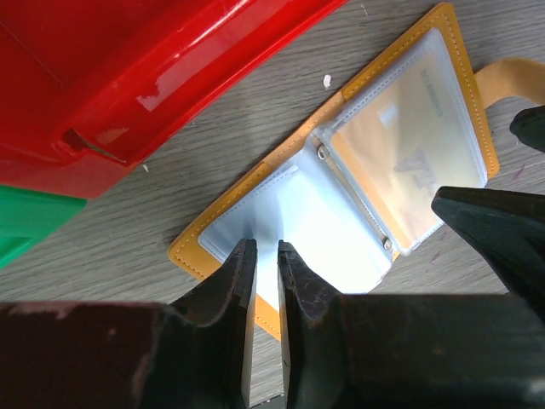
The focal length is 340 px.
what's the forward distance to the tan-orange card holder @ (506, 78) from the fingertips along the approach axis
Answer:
7 centimetres.
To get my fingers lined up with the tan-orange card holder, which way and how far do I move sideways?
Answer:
Roughly 12 centimetres right.
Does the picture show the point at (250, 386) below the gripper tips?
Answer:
Yes.
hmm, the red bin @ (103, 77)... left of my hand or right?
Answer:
I'm going with left.
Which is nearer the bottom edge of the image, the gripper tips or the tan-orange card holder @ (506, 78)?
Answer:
The gripper tips are nearer the bottom of the image than the tan-orange card holder @ (506, 78).
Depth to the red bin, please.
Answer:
Roughly 7 centimetres from the viewpoint.
